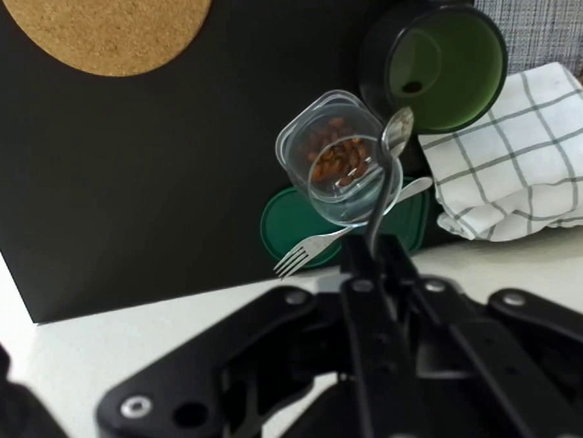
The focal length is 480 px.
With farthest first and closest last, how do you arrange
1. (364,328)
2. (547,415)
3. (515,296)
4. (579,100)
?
(579,100) → (515,296) → (364,328) → (547,415)

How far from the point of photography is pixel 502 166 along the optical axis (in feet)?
1.40

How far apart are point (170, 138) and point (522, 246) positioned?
0.36m

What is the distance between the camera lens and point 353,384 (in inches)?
3.36

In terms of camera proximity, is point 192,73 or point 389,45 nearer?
point 389,45

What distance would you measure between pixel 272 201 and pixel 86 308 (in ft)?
0.78

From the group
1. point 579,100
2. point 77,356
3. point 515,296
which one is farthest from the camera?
point 77,356

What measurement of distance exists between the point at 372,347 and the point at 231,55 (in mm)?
377

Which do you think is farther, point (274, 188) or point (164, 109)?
point (274, 188)

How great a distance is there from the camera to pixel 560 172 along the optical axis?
409 millimetres

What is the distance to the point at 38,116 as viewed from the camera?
17.10 inches

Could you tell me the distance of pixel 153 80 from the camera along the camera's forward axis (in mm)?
427

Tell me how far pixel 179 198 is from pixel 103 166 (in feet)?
0.26

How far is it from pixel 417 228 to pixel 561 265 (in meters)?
0.14

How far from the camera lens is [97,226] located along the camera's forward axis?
1.577 feet

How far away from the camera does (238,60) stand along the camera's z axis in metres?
0.43

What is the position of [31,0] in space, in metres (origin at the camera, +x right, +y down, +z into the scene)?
(-0.217, -0.183, 0.393)

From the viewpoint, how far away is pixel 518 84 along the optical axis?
43.8 centimetres

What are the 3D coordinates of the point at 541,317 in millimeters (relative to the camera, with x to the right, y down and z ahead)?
(59, 23, 114)

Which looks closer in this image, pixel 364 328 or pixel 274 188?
pixel 364 328

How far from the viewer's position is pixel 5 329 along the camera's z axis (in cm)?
52.4

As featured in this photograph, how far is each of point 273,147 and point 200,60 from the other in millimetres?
103

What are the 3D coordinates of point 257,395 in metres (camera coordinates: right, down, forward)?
(-0.008, 0.041, 0.110)
